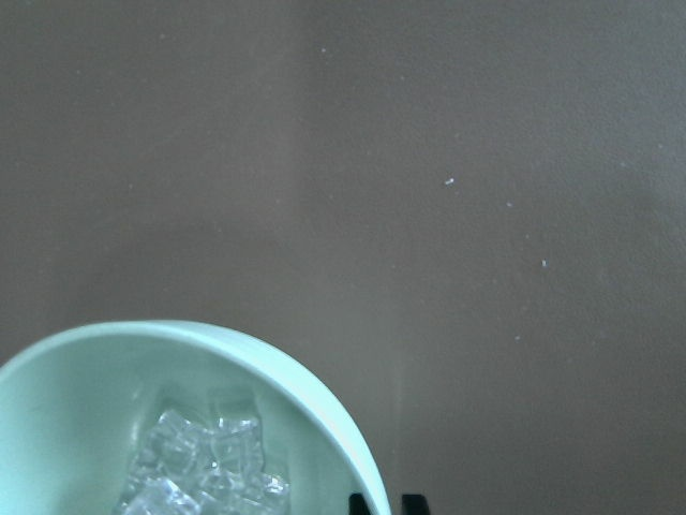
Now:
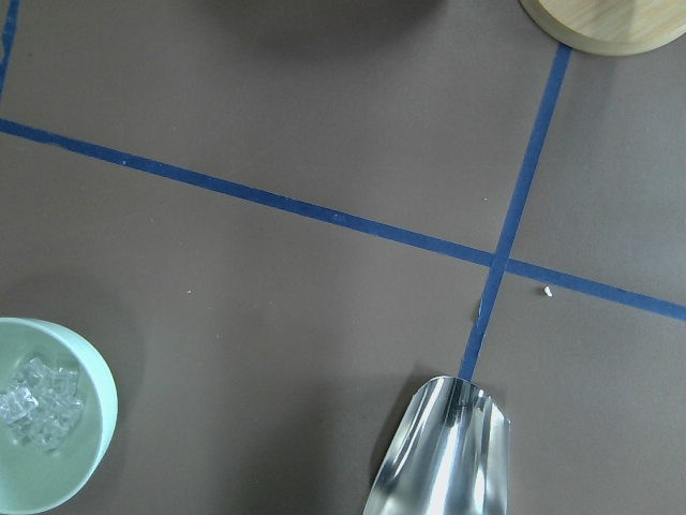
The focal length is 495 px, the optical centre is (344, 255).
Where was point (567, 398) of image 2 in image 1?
out of view
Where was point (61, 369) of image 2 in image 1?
[223, 422]
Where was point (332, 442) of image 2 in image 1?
out of view
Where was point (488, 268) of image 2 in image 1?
out of view
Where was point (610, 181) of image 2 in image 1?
out of view
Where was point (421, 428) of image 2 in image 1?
out of view
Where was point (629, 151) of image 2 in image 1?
out of view
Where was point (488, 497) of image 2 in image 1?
out of view
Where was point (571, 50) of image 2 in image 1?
out of view
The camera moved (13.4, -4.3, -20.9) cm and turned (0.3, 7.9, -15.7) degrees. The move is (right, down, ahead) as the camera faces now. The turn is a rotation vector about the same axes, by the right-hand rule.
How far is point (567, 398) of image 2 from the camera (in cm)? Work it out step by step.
Match in image 1: out of view, so can't triangulate
Depth ≈ 35.7 cm
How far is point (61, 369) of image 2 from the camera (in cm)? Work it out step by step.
Match in image 1: (223, 422)
Lens distortion: small
Corrected for the turn = (223, 422) rotated by (-0.3, -7.9, 15.7) degrees = (104, 383)
Disparity in x = 104 - 61 = 43 px
Pixels from centre = 104 - 344 = -240 px
Depth = (focal length * move right - pixels from centre * move ahead) / disparity = (495 * 13.4 - (-240) * (-20.9)) / 43 = (6633 - 5016) / 43 = 1617 / 43 = 37.6 cm
